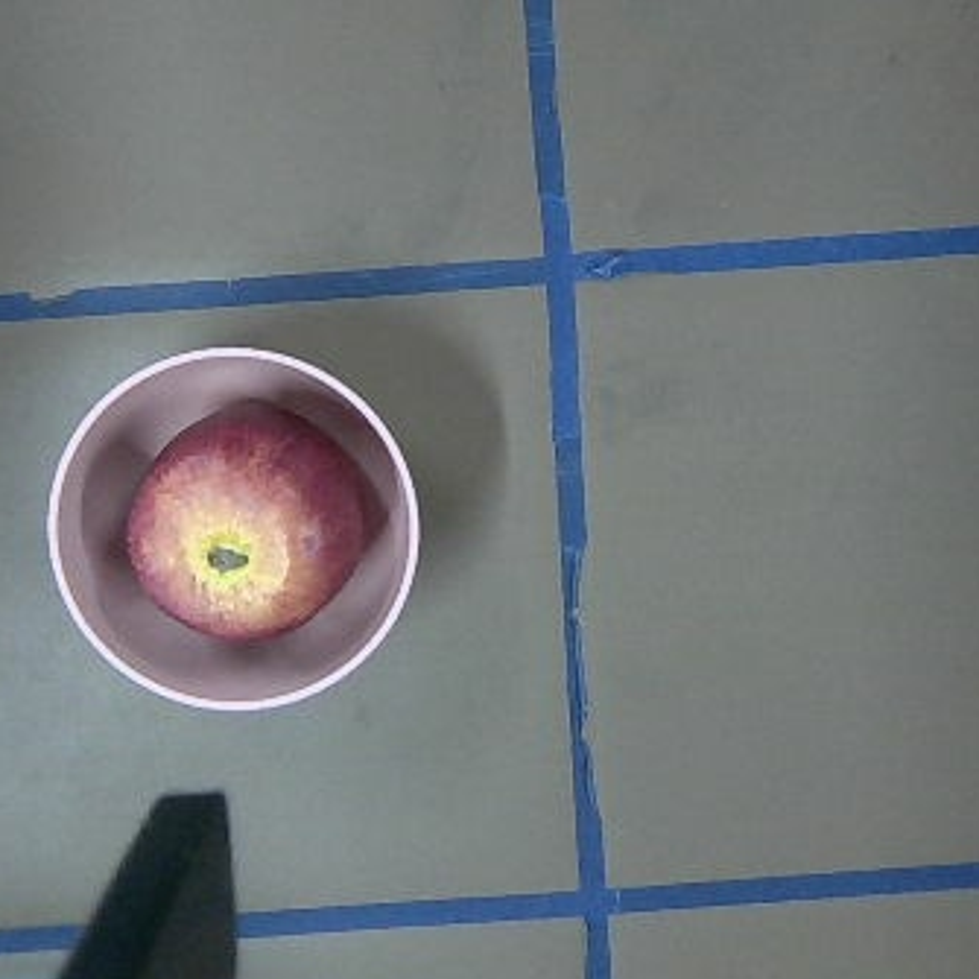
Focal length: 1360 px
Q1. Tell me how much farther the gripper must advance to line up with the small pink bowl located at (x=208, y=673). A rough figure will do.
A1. 12 inches

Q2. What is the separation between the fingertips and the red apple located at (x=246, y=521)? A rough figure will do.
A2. 12 inches

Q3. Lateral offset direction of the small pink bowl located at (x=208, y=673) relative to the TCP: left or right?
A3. Left

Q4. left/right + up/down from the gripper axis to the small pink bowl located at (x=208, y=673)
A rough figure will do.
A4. 5 inches to the left, 4 inches down

